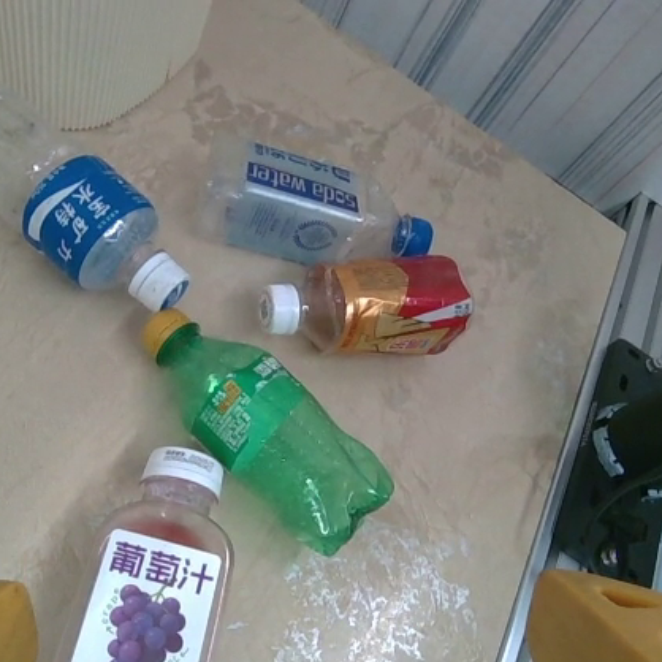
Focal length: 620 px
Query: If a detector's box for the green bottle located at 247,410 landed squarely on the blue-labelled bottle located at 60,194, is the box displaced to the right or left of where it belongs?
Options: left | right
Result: left
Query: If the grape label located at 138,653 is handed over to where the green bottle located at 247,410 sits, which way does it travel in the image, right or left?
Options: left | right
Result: right
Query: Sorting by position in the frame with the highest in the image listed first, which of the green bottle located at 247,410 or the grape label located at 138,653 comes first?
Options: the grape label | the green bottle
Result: the green bottle
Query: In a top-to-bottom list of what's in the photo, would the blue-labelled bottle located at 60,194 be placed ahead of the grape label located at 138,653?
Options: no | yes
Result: yes
